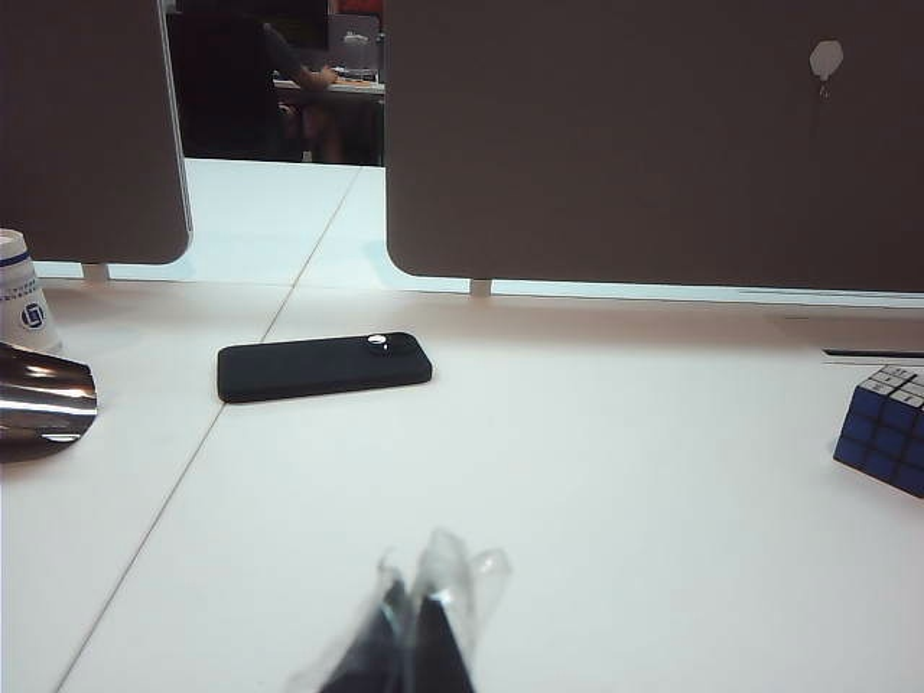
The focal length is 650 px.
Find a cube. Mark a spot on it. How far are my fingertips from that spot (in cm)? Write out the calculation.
Where the fingertips would meet: at (410, 610), depth: about 9.5 cm
Cube: at (888, 430), depth: about 42.3 cm
Ahead = object depth - fingertip depth = 42.3 - 9.5 = 32.8 cm
Right of the fingertips: about 27.6 cm
Down from the fingertips: about 1.5 cm
Straight-line distance = sqrt(ahead^2 + right^2 + down^2) = sqrt(32.8^2 + 27.6^2 + 1.5^2) = 42.9 cm
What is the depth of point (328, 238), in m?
0.875
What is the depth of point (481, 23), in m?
0.586
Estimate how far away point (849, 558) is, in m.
0.366
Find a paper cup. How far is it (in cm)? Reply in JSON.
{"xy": [22, 296], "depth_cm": 49.4}
